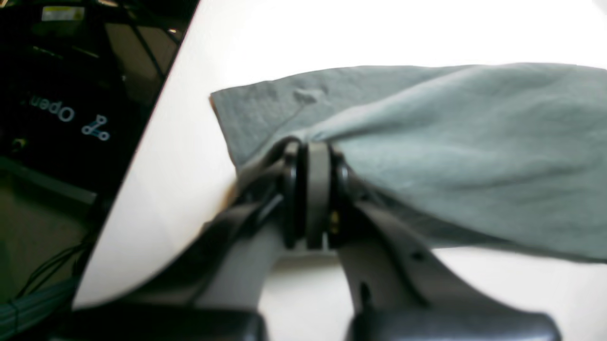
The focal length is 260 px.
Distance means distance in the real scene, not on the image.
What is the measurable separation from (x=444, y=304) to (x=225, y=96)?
28.2cm

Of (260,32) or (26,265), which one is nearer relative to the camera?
(260,32)

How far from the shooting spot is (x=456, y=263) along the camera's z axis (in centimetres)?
26.6

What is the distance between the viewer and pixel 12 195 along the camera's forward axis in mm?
936

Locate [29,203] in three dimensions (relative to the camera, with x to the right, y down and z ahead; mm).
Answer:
(-1037, 112, 936)

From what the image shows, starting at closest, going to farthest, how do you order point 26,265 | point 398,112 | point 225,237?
point 225,237
point 398,112
point 26,265

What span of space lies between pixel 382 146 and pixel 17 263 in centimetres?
135.5

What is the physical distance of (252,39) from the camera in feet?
0.967

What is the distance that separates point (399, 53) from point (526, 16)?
0.188 m

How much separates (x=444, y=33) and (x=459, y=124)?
133 millimetres

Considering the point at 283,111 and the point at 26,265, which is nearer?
the point at 283,111

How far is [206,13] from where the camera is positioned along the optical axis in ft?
0.966

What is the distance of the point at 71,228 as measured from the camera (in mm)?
929

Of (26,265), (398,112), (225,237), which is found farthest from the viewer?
(26,265)

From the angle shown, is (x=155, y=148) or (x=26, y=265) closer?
(x=155, y=148)

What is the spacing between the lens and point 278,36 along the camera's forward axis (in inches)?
11.70

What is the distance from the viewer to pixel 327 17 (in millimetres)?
305

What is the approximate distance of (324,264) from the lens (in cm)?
27.4

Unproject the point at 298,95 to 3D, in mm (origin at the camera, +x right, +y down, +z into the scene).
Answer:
(-10, -80, 264)

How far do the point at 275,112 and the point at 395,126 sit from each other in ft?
0.400

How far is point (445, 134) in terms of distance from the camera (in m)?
0.262

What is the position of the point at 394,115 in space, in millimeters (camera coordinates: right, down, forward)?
(84, -56, 250)

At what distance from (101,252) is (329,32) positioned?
0.343 metres
